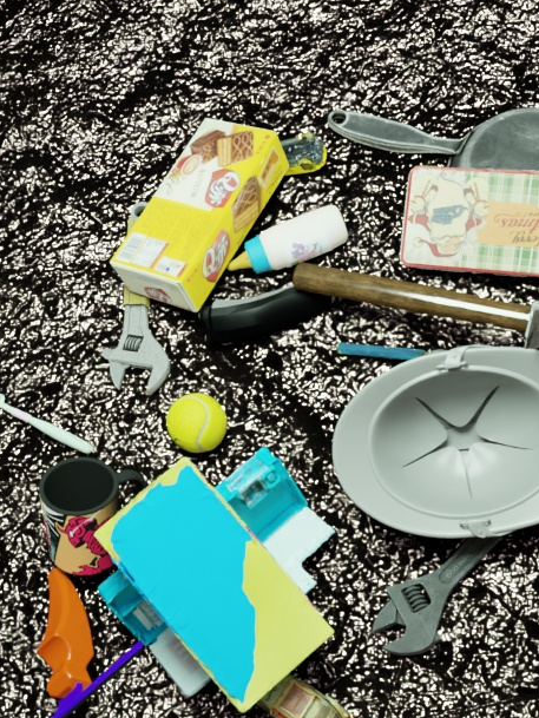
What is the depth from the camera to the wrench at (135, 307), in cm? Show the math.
Opposite edges: (130, 208), (157, 391)
Actual size across the line of sight ≈ 22.5 cm
Size in the image = √((157 - 130)² + (391 - 208)²) = 185 px
Focal length ≈ 1080 px
Distance from the camera = focal length × actual size / size in the image = 1080 × 22.5 / 185 = 131.4 cm
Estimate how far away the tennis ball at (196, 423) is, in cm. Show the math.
Opposite edges: (165, 422), (227, 422)
Actual size across the line of sight ≈ 6.9 cm
Size in the image = 227 - 165 = 62 px
Distance from the camera = focal length × actual size / size in the image = 1080 × 6.9 / 62 = 120.2 cm
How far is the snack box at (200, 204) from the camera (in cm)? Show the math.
Opposite edges: (252, 126), (144, 297)
Actual size across the line of sight ≈ 24.1 cm
Size in the image = √((252 - 144)² + (297 - 126)²) = 202 px
Distance from the camera = focal length × actual size / size in the image = 1080 × 24.1 / 202 = 128.9 cm
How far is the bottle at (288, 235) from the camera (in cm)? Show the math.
Opposite edges: (227, 268), (345, 221)
Actual size across the line of sight ≈ 14.9 cm
Size in the image = √((345 - 227)² + (268 - 221)²) = 127 px
Distance from the camera = focal length × actual size / size in the image = 1080 × 14.9 / 127 = 126.7 cm
